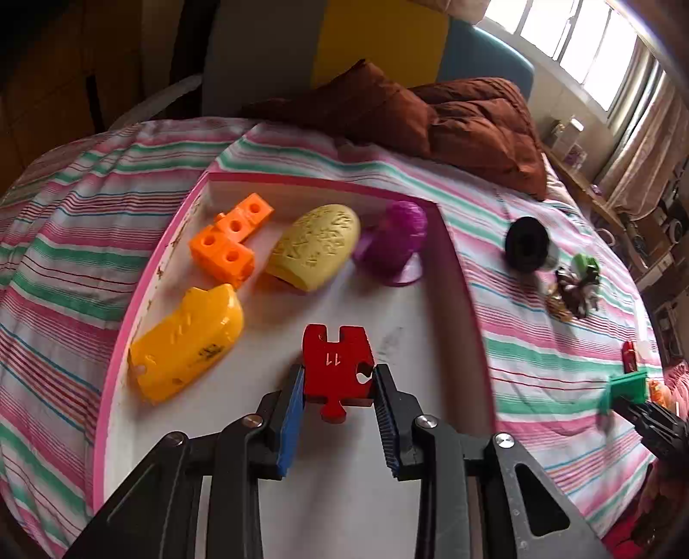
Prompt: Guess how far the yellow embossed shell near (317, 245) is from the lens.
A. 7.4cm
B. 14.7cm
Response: B. 14.7cm

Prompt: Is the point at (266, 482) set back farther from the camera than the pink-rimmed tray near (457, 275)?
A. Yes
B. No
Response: B. No

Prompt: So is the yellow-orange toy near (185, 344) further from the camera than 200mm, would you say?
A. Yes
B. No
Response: B. No

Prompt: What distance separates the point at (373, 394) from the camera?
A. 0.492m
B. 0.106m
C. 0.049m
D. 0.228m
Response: B. 0.106m

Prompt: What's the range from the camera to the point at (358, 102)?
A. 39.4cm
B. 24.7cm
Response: B. 24.7cm

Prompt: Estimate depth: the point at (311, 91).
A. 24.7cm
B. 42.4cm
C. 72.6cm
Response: A. 24.7cm

